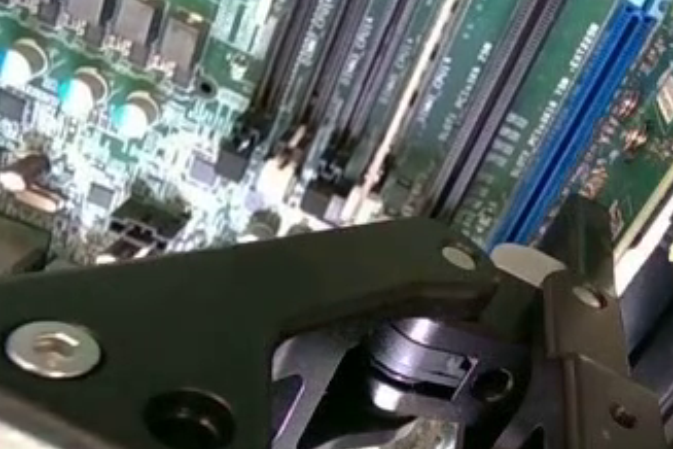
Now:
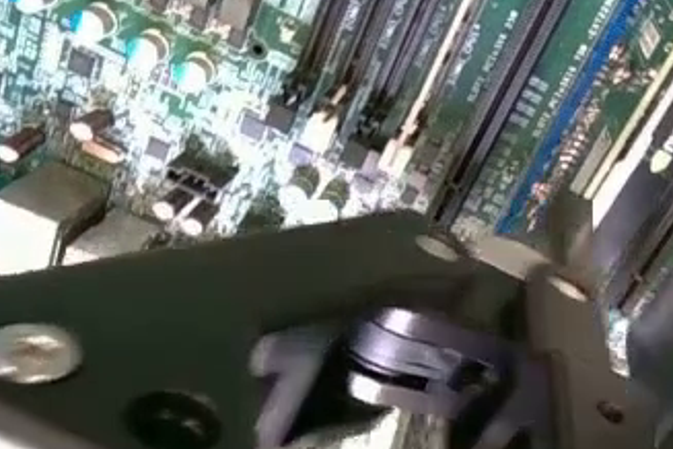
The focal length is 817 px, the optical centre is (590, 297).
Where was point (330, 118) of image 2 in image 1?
[287, 163]
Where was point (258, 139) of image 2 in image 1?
[210, 183]
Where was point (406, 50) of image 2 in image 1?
[370, 86]
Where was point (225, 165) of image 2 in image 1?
[176, 212]
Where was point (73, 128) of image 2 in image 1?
[2, 177]
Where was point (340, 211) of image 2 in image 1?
hidden
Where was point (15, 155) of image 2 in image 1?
out of view
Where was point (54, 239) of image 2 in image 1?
out of view
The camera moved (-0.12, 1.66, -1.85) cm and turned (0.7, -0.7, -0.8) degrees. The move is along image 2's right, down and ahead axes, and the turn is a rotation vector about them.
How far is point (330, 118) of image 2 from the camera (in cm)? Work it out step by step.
Match in image 1: (287, 163)
Lens distortion: small
Without the rotation = (287, 163) rotated by (-0.7, 0.7, 0.8) degrees = (301, 170)
Shift in y = 170 - 118 = 52 px
Pixels from centre = 170 - 297 = -127 px
Depth = (focal length × move down - pixels from centre × move ahead) / shift = (817 × 1.66 - (-127) × (-1.85)) / 52 = (1356.22 - 234.95) / 52 = 1121.27 / 52 = 21.6 cm
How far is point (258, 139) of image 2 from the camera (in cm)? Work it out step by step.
Match in image 1: (210, 183)
Lens distortion: small
Without the rotation = (210, 183) rotated by (-0.7, 0.7, 0.8) degrees = (224, 189)
Shift in y = 189 - 139 = 50 px
Pixels from centre = 189 - 297 = -108 px
Depth = (focal length × move down - pixels from centre × move ahead) / shift = (817 × 1.66 - (-108) × (-1.85)) / 50 = (1356.22 - 199.8) / 50 = 1156.42 / 50 = 23.1 cm
